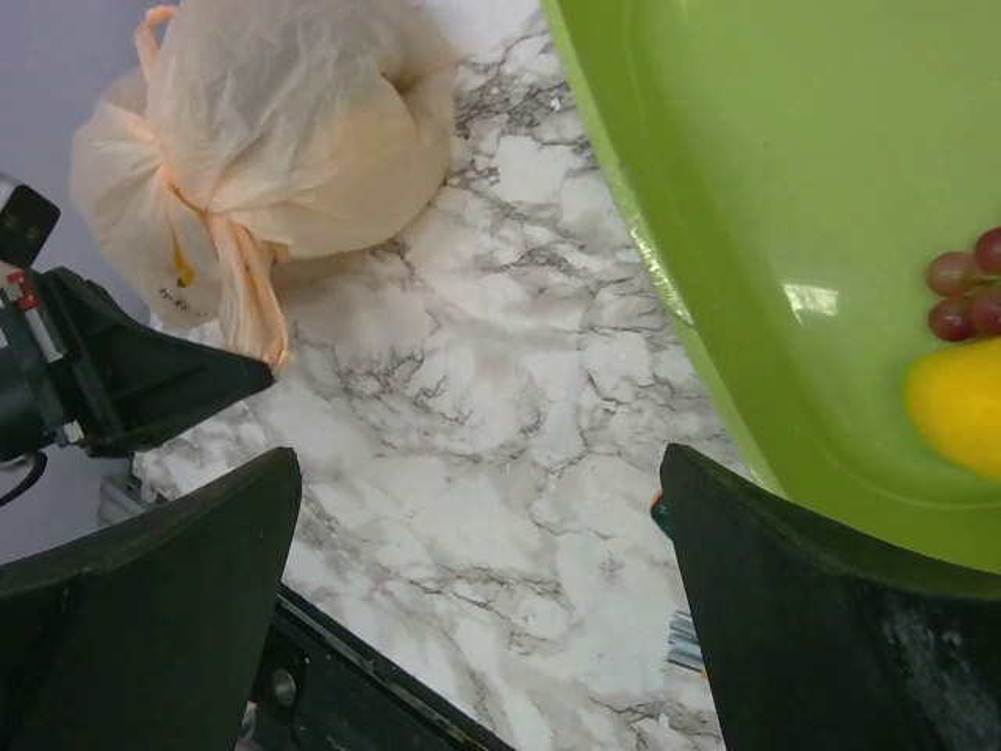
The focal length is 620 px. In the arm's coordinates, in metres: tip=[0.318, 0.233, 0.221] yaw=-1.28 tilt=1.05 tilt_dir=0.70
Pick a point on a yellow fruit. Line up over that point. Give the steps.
Yellow fruit: at (954, 384)
Going straight down, the gripper lands at: (722, 431)
Error right in the image ≈ 0.098 m
Error up in the image ≈ 0.020 m
Image right, in the arm's axes = (cos(yaw), sin(yaw)) = (cos(-1.28), sin(-1.28)) = (0.287, -0.958)
Image up, in the arm's axes = (-sin(yaw), cos(yaw)) = (0.958, 0.287)
Move = error right × image right + error up × image up = 0.098 × (0.287, -0.958) + 0.020 × (0.958, 0.287) = (0.047, -0.088) m
Goal = tip + move = (0.318, 0.233) + (0.047, -0.088) = (0.365, 0.145) m
Distance to move = √(0.047² + (-0.088)²) = 0.100 m
Lined up before the move (within 0.02 m)? 0.100 ≥ 0.02, so no
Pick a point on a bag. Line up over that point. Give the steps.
Bag: at (283, 132)
Going straight down, the gripper lands at: (722, 431)
Error right in the image ≈ -0.187 m
Error up in the image ≈ 0.161 m
Image right, in the arm's axes = (cos(yaw), sin(yaw)) = (cos(-1.28), sin(-1.28)) = (0.287, -0.958)
Image up, in the arm's axes = (-sin(yaw), cos(yaw)) = (0.958, 0.287)
Move = error right × image right + error up × image up = -0.187 × (0.287, -0.958) + 0.161 × (0.958, 0.287) = (0.101, 0.225) m
Goal = tip + move = (0.318, 0.233) + (0.101, 0.225) = (0.419, 0.458) m
Distance to move = √(0.101² + 0.225²) = 0.247 m
Lined up before the move (within 0.02 m)? 0.247 ≥ 0.02, so no
